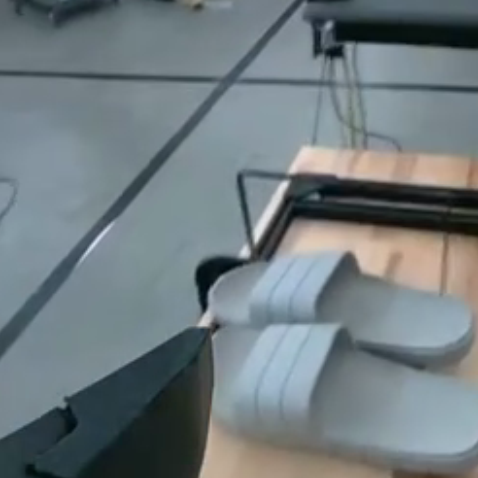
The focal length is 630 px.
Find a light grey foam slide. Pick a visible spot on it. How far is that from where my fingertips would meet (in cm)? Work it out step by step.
Where the fingertips would meet: pixel (368, 354), depth ≈ 11.0 cm
Light grey foam slide: pixel (311, 395), depth ≈ 50.1 cm
Forward = object depth − fingertip depth = 50.1 − 11.0 = 39.1 cm
Right of the fingertips ≈ -0.9 cm
Down from the fingertips ≈ 10.1 cm
Distance = √(forward² + right² + down²) = √(39.1² + (-0.9)² + 10.1²) = 40.4 cm
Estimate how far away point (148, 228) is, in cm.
246.2
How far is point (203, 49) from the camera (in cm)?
387.9
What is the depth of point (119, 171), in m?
2.83
